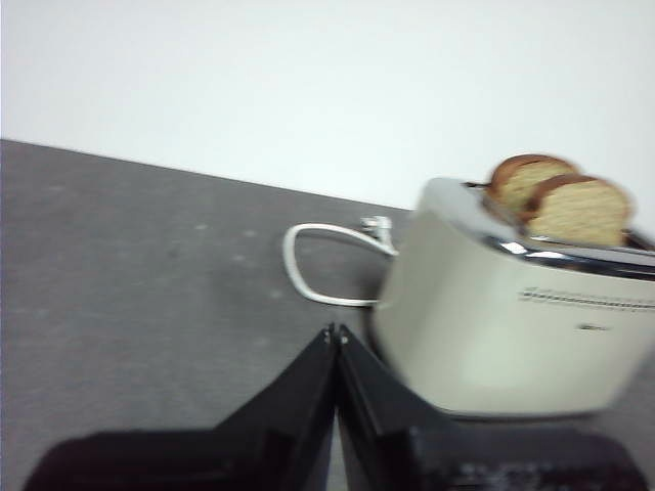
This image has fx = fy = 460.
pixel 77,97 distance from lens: 68.9 cm.
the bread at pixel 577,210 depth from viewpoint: 38.2 cm.
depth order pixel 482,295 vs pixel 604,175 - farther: Pixel 604,175.
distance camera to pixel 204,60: 70.4 cm.
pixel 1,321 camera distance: 37.9 cm.
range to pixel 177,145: 75.7 cm.
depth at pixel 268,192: 78.9 cm.
